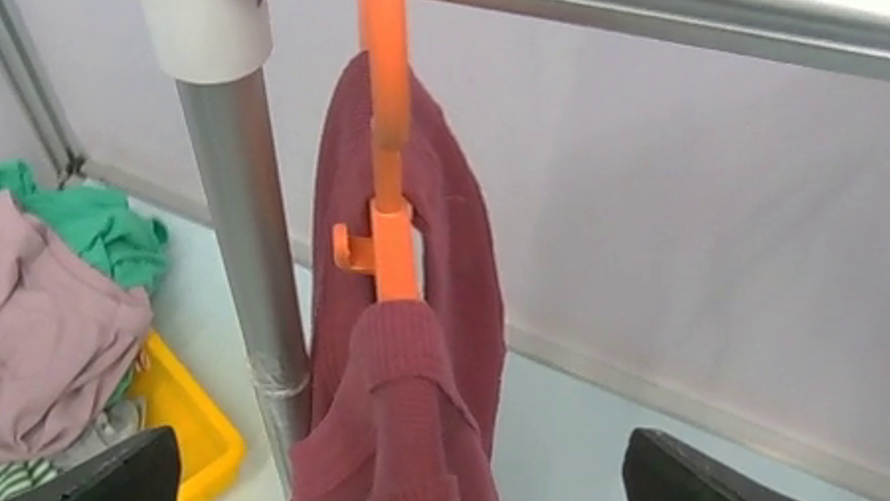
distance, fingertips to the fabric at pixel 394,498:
2.9 cm
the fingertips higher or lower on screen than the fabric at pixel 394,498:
higher
